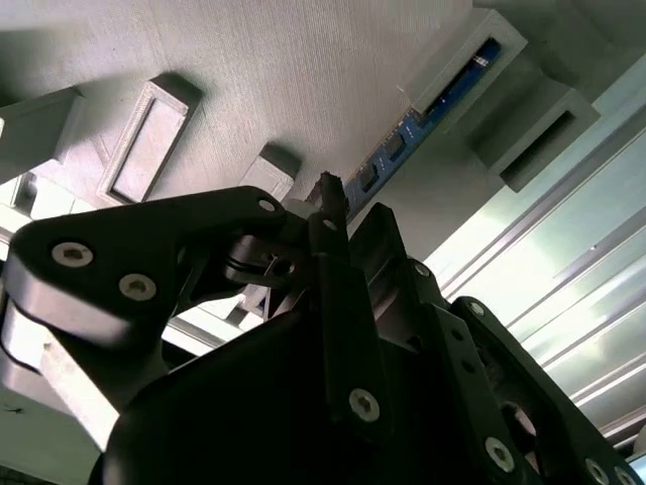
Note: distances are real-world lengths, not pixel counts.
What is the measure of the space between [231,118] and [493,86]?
0.100 metres

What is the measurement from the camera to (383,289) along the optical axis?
127 mm

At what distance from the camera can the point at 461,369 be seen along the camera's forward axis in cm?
8.5

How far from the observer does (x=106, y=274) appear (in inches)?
2.83

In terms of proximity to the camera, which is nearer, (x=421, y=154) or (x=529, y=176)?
(x=529, y=176)

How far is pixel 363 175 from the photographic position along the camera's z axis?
0.507 feet

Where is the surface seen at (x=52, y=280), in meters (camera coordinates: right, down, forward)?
(-0.045, 0.007, 0.066)

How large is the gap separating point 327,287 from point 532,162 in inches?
3.61

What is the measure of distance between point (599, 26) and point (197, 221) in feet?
0.477

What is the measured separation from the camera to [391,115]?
154 millimetres

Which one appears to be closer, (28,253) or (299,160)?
(28,253)

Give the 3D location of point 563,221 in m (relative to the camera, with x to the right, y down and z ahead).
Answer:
(0.110, -0.008, 0.180)

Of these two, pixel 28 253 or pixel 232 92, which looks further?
pixel 232 92

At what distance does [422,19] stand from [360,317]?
0.353ft

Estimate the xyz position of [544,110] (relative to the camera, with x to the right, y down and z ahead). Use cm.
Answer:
(7.2, -4.2, 12.8)

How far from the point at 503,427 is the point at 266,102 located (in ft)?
0.429

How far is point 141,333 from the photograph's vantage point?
0.070m

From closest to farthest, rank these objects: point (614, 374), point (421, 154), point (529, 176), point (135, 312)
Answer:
point (135, 312) < point (529, 176) < point (421, 154) < point (614, 374)

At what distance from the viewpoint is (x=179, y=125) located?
0.151m

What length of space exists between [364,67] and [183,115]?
7.0 cm

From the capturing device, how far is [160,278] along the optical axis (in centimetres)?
7.7

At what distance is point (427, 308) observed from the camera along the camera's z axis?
4.12 inches

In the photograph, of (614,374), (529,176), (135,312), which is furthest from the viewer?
(614,374)
